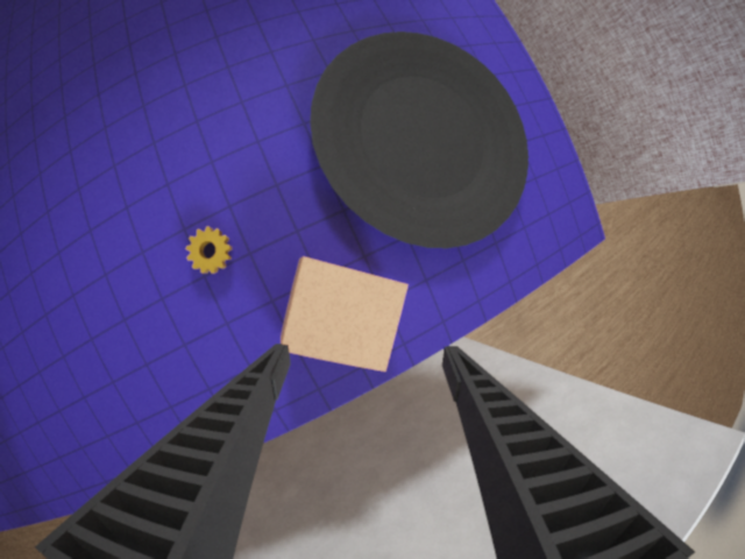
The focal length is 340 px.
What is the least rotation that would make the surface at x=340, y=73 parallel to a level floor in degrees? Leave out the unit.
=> 21
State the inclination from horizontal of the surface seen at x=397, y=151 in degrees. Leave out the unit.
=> 0
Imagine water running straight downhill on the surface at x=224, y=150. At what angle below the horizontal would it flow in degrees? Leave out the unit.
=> 0
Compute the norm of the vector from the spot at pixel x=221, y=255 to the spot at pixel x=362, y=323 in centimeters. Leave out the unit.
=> 13
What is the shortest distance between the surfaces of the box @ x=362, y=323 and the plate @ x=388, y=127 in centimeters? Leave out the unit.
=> 4
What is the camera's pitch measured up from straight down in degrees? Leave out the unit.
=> 15
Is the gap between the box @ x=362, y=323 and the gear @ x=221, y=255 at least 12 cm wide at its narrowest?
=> No.
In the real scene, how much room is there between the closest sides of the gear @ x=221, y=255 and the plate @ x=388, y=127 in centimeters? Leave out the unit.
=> 10
